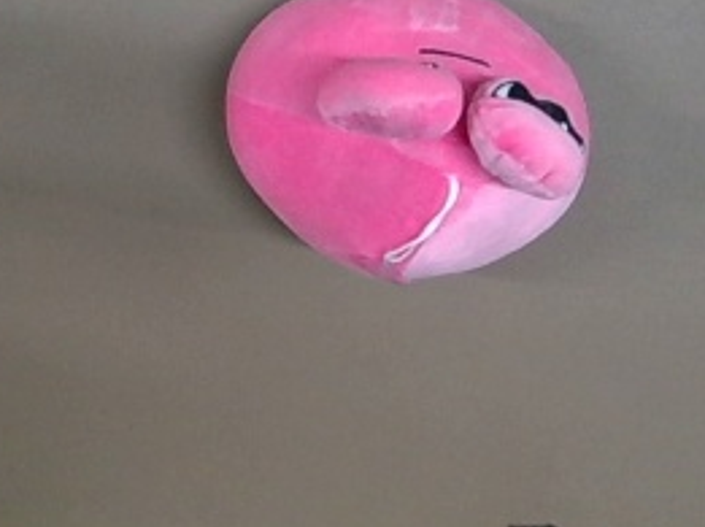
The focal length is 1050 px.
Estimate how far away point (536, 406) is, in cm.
64.8
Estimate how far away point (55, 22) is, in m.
0.611
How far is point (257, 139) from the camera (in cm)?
52.7
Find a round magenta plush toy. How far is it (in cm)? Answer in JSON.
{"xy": [409, 125], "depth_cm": 42.7}
